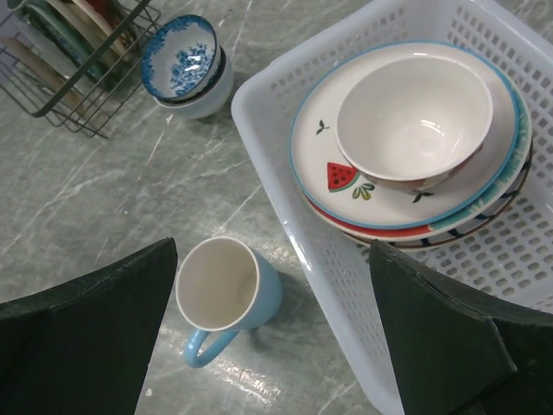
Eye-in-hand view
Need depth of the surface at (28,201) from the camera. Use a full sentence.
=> Seen from the camera, the surface at (28,201) lies at a depth of 575 mm.
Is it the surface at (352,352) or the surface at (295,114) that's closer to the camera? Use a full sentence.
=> Measured from the camera, the closer of the surface at (352,352) and the surface at (295,114) is the surface at (352,352).
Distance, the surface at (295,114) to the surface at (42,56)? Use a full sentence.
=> A straight line from the surface at (295,114) to the surface at (42,56) would be 423 mm long.
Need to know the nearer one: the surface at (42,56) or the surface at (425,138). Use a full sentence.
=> Of the surface at (42,56) and the surface at (425,138), the camera is closer to the surface at (425,138).
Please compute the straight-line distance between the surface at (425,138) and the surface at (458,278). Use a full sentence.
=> The estimated distance from the surface at (458,278) to the surface at (425,138) is 145 mm.
